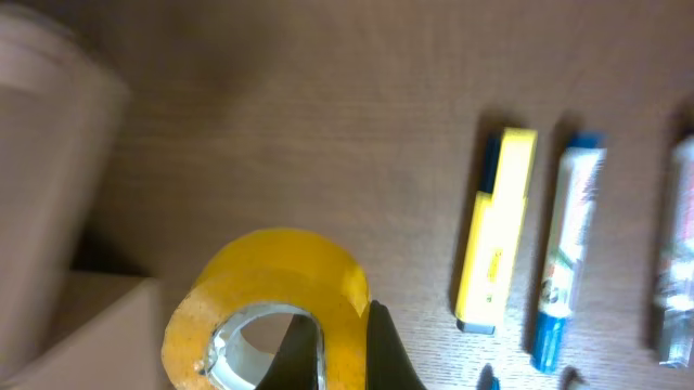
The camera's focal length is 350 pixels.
The image puts the yellow tape roll at (271, 287) at a depth of 8.6 cm.
The longest visible dimension of the yellow highlighter at (496, 226) is 11.7 cm.
From where the picture was taken, the blue marker at (565, 255) is about 18.9 cm away.
To grasp the yellow highlighter at (496, 226), the gripper must open about 2.6 cm.
